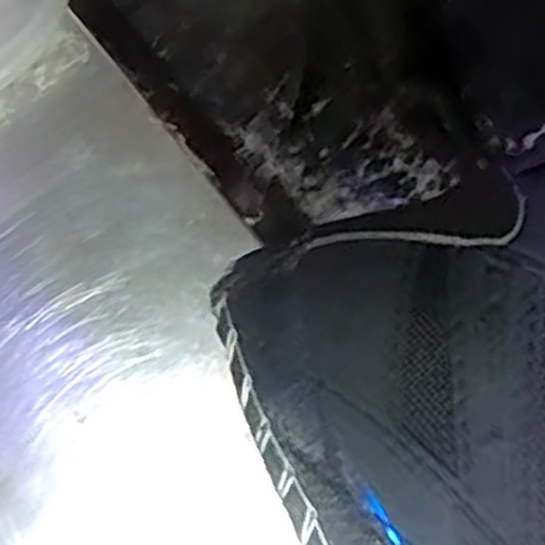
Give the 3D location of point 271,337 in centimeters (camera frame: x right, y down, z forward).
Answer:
(0.0, 1.2, 17.0)

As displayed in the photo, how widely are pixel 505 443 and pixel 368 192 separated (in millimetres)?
341

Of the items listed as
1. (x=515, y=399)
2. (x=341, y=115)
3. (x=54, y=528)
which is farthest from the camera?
(x=341, y=115)

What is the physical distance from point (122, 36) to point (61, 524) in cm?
25.6

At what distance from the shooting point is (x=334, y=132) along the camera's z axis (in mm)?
480

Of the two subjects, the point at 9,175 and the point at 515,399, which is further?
the point at 9,175

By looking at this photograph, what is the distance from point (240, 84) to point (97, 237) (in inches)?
5.94

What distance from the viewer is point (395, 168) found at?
0.46 metres

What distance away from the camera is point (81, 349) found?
337 millimetres

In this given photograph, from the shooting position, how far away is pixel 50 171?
343 millimetres

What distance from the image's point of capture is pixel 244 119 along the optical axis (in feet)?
1.48

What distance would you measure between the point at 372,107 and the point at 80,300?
202mm

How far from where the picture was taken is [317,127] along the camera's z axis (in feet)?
1.59

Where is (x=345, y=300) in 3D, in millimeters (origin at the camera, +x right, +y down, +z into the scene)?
(14, 5, 167)

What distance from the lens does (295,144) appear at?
508mm

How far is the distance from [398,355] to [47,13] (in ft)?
0.78

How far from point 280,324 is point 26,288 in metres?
0.20

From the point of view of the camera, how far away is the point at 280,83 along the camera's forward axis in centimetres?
45.1

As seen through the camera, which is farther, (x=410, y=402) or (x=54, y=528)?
(x=54, y=528)

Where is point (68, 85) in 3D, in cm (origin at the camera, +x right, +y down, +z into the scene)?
(-8.5, -7.8, 34.4)

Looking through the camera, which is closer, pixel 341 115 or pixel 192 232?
pixel 192 232

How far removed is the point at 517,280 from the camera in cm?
15.7

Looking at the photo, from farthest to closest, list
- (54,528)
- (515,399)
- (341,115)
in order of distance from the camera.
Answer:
(341,115) → (54,528) → (515,399)
